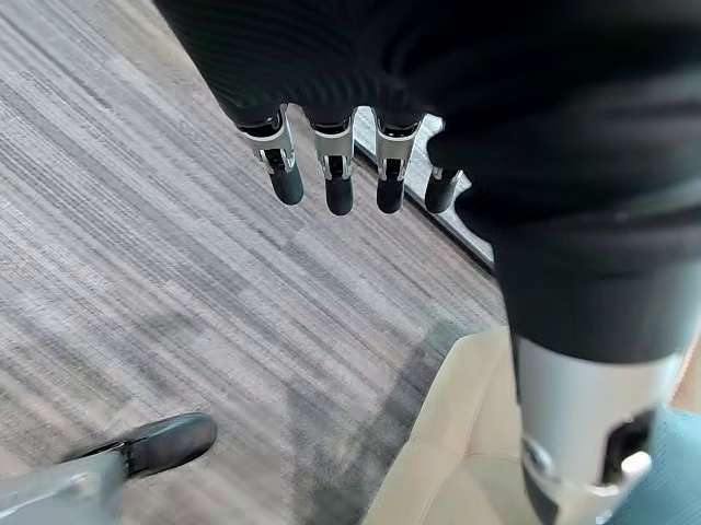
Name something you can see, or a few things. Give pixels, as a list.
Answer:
- striped carpet (142,264)

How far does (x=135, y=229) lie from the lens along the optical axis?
1.897ft

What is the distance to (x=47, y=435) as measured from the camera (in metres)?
0.483

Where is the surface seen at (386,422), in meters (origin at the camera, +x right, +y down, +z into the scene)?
(0.054, 0.272, 0.663)

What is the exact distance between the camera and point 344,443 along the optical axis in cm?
62.8

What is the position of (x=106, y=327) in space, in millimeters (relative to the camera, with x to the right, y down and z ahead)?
(-391, 71, 536)

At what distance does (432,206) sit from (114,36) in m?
0.778

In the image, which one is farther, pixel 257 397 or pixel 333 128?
pixel 257 397

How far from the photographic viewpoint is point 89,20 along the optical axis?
0.620 m

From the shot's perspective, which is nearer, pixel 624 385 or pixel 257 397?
pixel 624 385

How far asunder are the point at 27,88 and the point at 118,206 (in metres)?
0.248

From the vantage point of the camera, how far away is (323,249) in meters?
0.690

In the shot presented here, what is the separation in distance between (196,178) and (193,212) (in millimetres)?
66

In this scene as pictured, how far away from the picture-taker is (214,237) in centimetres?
61.7

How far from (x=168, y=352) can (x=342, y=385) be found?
0.303 m

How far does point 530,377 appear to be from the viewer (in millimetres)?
73

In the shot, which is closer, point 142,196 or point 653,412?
point 653,412

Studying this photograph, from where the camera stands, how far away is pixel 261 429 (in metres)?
0.582
